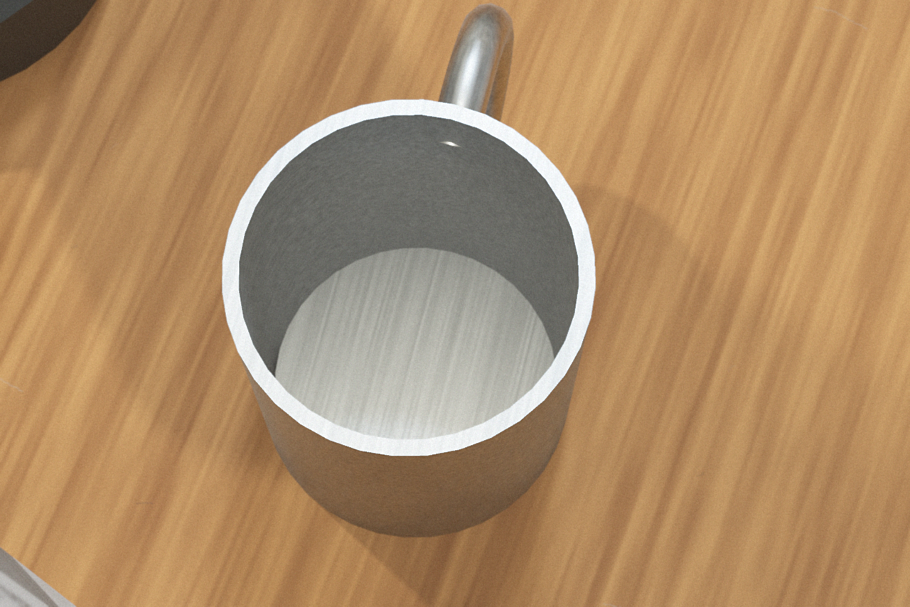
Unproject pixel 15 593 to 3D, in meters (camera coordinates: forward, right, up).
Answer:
(0.222, -0.048, -0.032)

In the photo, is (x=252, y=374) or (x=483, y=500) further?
(x=483, y=500)

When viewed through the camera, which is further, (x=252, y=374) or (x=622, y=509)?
(x=622, y=509)

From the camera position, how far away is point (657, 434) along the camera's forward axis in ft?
1.509

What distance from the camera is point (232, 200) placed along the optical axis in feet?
1.561

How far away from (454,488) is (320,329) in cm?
7.2

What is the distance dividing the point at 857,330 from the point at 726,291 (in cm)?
3.1

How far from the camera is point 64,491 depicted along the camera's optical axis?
45.6 cm

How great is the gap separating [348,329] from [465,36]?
0.281 ft

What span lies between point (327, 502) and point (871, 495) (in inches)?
4.81

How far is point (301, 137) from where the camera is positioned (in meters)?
0.387

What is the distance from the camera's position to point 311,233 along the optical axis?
0.431 meters

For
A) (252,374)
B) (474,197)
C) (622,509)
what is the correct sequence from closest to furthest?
(252,374), (474,197), (622,509)

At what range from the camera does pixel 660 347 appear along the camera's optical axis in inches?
18.34

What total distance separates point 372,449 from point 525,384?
0.310 feet

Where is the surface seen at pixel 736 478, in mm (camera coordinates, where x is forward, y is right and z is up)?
(457, 63, -40)

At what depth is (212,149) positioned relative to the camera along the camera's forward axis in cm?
47.9

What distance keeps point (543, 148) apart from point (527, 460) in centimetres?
9.3

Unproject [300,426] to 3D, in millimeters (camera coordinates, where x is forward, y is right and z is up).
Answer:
(374, -29, -23)

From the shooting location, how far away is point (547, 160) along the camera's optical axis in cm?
38.6

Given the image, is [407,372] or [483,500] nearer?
[483,500]

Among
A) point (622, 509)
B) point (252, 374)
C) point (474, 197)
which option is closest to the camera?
point (252, 374)

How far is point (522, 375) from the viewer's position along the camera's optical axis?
0.460 meters
